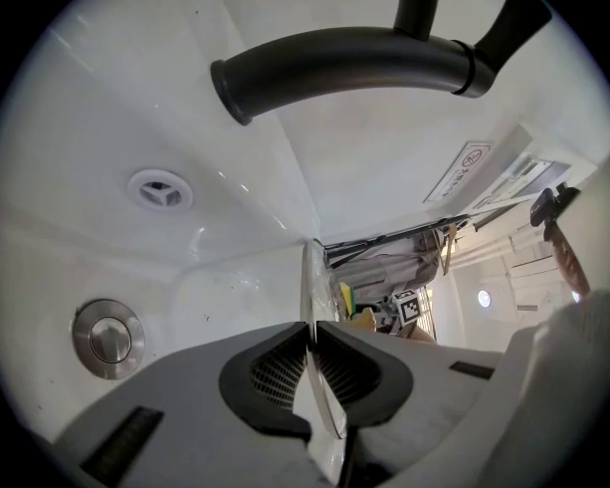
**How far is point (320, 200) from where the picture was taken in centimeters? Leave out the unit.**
31.5

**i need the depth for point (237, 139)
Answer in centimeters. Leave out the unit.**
7.5

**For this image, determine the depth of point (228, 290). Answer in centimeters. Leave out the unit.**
17.4

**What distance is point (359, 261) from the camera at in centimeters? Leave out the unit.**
77.2

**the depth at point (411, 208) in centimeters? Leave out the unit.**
44.1

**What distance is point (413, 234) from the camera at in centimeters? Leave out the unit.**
55.5

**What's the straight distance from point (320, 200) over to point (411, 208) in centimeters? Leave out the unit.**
35.3

